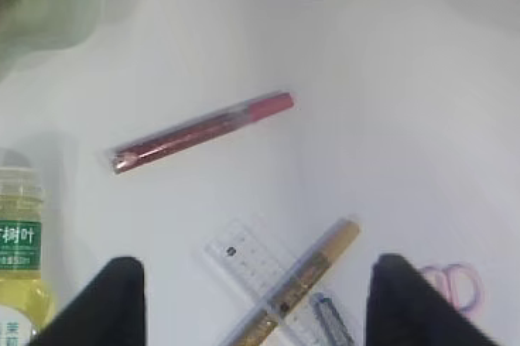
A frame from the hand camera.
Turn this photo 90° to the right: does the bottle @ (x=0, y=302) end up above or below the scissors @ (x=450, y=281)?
above
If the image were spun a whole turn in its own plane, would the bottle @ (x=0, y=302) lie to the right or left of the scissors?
left
